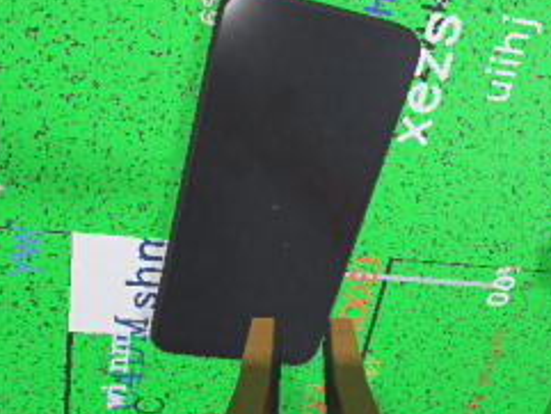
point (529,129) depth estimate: 219 mm.
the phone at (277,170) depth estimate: 204 mm.
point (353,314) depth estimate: 249 mm.
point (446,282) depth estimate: 248 mm.
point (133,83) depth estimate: 192 mm.
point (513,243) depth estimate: 244 mm.
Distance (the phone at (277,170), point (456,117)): 72 mm.
